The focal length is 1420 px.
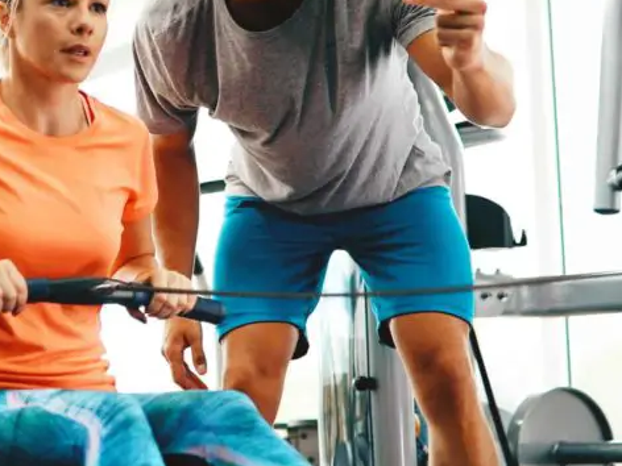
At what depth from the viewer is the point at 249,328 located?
2.15 m

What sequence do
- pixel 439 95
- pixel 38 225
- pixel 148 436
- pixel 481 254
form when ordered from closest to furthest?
pixel 148 436
pixel 38 225
pixel 439 95
pixel 481 254

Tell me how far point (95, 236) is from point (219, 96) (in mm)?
360

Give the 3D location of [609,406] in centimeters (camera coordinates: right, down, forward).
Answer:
(93, 54, 456)

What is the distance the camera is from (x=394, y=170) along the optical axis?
2.15 metres

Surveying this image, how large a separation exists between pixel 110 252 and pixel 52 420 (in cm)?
37

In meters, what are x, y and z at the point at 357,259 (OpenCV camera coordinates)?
(0.07, 0.04, 2.21)

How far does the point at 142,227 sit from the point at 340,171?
0.31 m

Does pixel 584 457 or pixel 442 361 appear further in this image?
pixel 584 457

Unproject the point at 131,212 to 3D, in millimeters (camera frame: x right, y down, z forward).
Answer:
(-261, -30, 2045)

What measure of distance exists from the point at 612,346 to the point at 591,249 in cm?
32

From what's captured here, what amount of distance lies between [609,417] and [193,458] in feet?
10.3

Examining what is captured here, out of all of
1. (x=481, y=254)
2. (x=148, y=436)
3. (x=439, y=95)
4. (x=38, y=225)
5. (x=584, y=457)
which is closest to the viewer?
(x=148, y=436)

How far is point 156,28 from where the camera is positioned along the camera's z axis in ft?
7.00

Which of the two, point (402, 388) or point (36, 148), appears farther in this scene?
point (402, 388)

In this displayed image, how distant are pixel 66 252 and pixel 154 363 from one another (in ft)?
14.9

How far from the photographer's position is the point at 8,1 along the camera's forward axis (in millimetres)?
1954

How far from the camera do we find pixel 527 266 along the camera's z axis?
4831 millimetres

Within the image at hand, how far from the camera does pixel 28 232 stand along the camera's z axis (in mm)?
1822

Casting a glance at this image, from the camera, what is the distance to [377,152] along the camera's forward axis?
83.9 inches

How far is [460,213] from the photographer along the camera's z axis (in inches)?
106

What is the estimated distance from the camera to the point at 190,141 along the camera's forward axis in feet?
7.45

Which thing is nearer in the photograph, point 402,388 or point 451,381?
point 451,381
